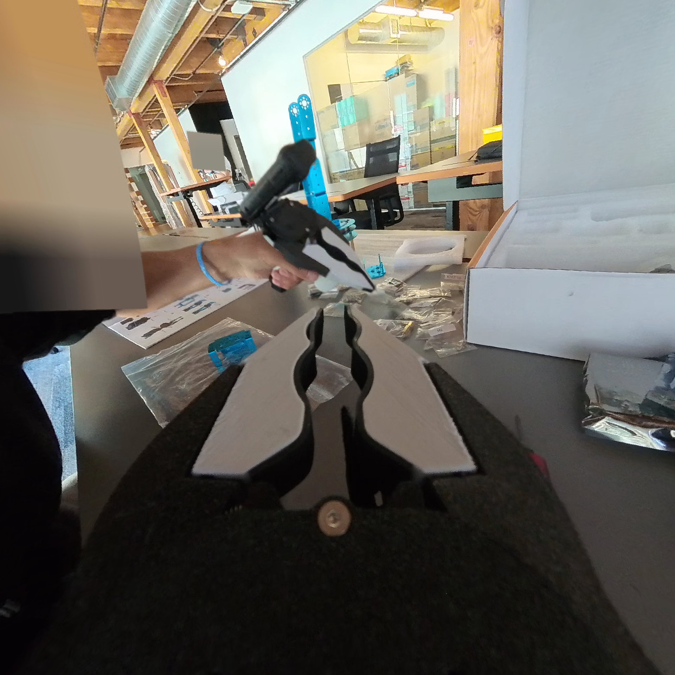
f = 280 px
Prompt: Could you estimate how much farther the surface at (431, 182) is from the camera than the surface at (657, 264)?
[A] 58.7 in
[B] 41.4 in
Response: B

Prompt: the depth at the surface at (479, 336)?
[A] 11.7 in
[B] 52.9 in
[C] 24.9 in
Response: A

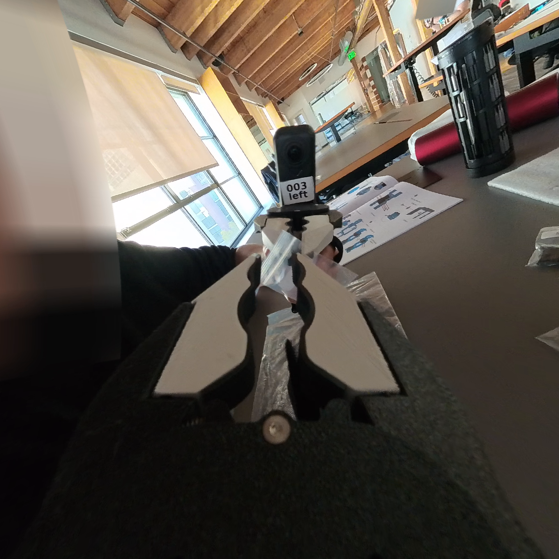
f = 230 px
Prompt: Could you estimate how much farther the surface at (539, 293) is from the camera than the surface at (383, 382)?
[A] 4.7 in
[B] 3.3 in
Response: A

Prompt: the depth at the surface at (425, 324)?
[A] 8.6 in
[B] 5.3 in
Response: A

